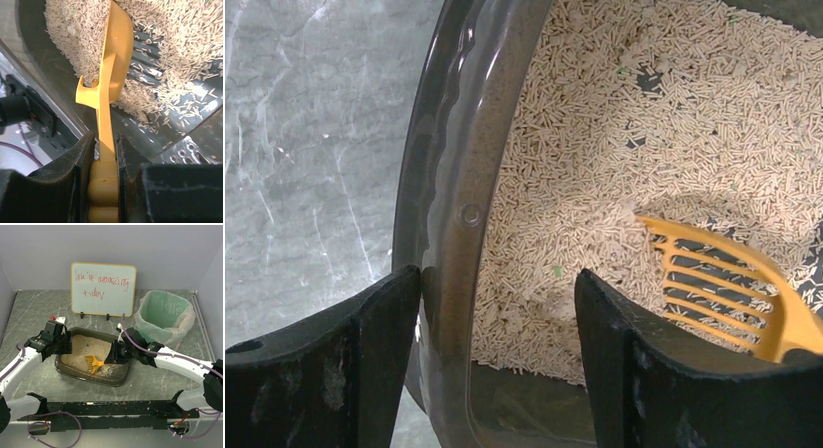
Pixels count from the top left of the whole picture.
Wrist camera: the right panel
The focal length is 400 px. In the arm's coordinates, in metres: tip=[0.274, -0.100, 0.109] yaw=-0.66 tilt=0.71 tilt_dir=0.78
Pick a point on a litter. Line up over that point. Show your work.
Litter: pixel (678, 121)
Going straight down, the gripper lands at: (487, 233)
Offset right in the image ≈ 0.113 m
Offset up in the image ≈ 0.062 m
Image right, in the arm's axes = (cos(yaw), sin(yaw)) = (cos(-0.66), sin(-0.66)) = (0.790, -0.613)
Image up, in the arm's axes = (-sin(yaw), cos(yaw)) = (0.613, 0.790)
Move = offset right · image right + offset up · image up = 0.113 · (0.790, -0.613) + 0.062 · (0.613, 0.790) = (0.127, -0.020) m
Goal = tip + move = (0.274, -0.100) + (0.127, -0.020) = (0.401, -0.120) m
Length of the move = √(0.127² + (-0.020)²) = 0.129 m
Lined up to begin with (within 0.02 m)? 0.129 ≥ 0.02, so no
